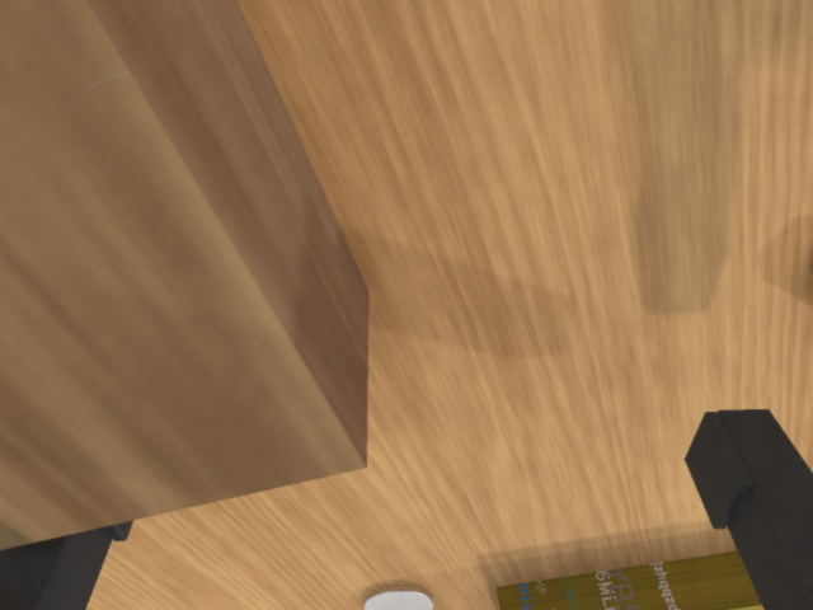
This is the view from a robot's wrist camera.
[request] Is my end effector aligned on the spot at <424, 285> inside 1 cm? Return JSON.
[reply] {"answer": false}
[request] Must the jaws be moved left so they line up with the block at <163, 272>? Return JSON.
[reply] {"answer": true}
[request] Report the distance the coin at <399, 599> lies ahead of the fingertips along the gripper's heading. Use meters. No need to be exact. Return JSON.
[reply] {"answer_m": 0.01}
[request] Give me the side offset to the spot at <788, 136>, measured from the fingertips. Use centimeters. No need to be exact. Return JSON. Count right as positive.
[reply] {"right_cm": 5}
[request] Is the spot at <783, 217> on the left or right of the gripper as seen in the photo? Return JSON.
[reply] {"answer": "right"}
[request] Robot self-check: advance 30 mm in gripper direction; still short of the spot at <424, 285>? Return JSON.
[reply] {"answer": false}
